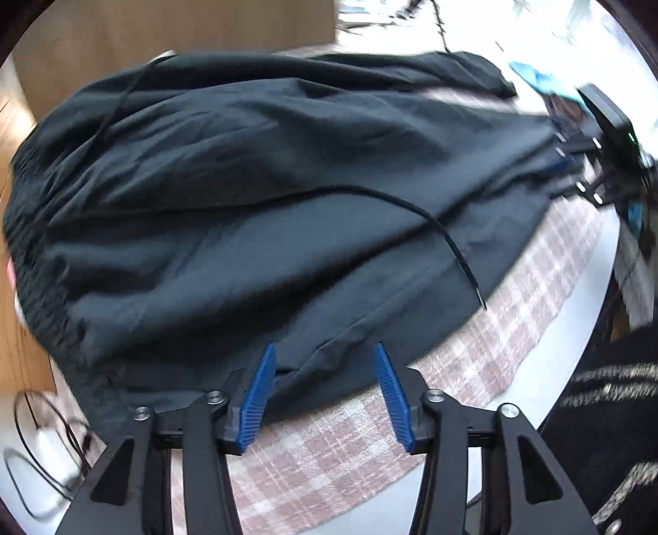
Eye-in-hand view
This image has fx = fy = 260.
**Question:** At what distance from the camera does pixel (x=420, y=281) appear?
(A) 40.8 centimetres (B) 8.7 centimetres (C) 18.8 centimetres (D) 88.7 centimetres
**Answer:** C

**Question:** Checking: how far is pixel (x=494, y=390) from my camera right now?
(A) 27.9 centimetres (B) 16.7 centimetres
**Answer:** B

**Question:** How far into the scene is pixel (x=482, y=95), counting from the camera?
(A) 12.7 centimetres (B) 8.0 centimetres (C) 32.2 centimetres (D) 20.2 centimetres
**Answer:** C

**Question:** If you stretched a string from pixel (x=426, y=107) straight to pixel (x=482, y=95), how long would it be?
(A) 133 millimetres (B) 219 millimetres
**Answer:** B

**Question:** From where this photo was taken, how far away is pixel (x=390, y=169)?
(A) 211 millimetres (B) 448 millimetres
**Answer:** A

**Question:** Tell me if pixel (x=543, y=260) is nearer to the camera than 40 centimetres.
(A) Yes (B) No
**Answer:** A

